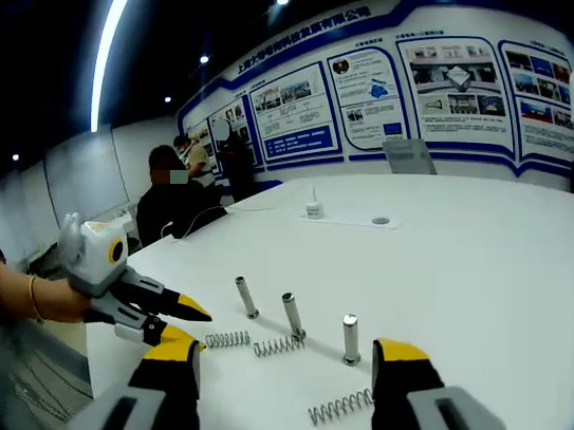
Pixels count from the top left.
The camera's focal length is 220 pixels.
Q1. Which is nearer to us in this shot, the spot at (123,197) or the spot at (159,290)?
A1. the spot at (159,290)

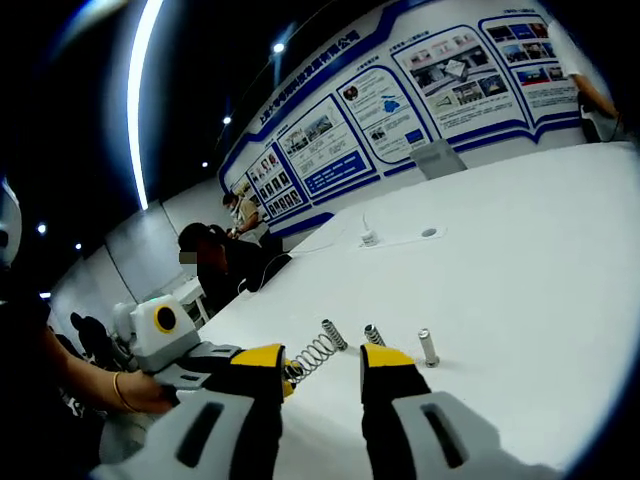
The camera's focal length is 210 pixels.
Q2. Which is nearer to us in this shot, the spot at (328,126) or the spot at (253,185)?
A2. the spot at (328,126)

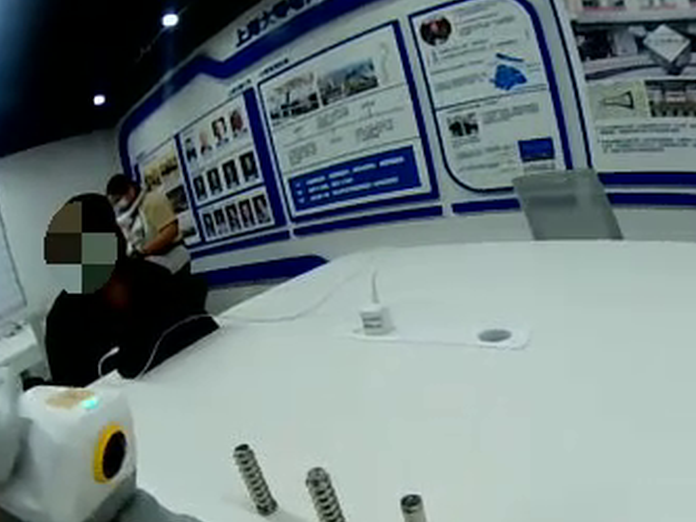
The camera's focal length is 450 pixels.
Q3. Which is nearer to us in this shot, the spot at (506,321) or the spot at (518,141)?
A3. the spot at (506,321)

